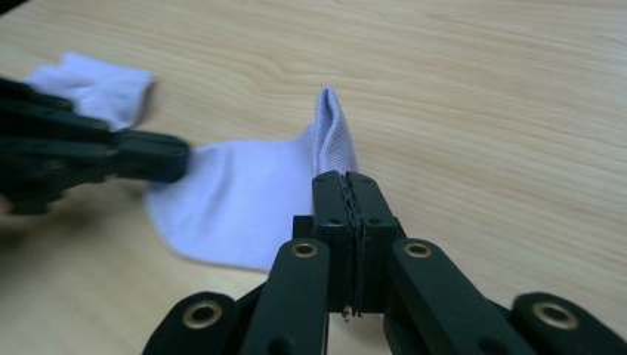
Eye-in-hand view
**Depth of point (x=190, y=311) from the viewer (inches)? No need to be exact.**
2 inches

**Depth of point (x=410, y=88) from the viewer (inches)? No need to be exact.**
8 inches

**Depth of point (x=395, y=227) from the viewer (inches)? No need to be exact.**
3 inches

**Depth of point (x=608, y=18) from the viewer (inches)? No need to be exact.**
9 inches

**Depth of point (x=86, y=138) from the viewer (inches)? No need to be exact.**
7 inches

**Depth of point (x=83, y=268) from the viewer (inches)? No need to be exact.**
7 inches

